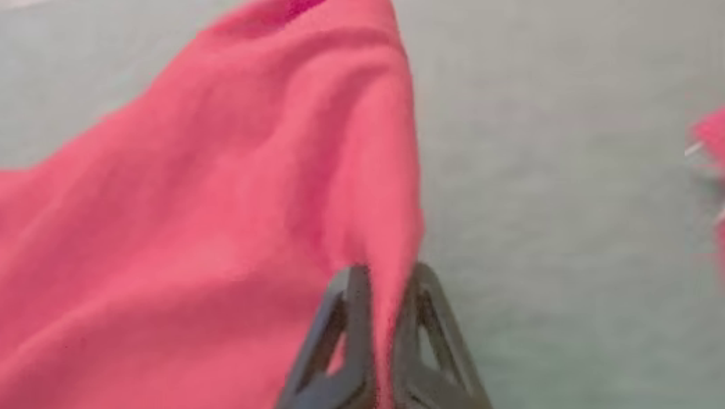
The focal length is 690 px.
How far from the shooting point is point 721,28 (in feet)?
0.735

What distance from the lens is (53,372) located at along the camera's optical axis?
0.136 m

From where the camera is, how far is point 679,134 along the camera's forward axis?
0.198 m

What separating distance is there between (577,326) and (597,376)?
0.55 inches

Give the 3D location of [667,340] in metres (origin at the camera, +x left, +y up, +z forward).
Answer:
(-0.073, -0.032, 0.161)

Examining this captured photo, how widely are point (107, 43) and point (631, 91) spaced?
224 millimetres

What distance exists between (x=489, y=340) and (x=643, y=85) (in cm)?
10.0

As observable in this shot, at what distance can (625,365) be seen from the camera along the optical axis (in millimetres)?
159

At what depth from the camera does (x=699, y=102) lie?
20.4 cm

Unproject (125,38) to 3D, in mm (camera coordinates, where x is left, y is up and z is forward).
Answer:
(106, 74, 311)

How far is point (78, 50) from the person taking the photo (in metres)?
0.312

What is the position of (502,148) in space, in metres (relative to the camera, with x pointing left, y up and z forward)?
(-0.043, 0.017, 0.209)

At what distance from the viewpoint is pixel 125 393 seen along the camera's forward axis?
13.4cm

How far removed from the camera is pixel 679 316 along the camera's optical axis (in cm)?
16.4

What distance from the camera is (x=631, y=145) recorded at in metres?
0.199
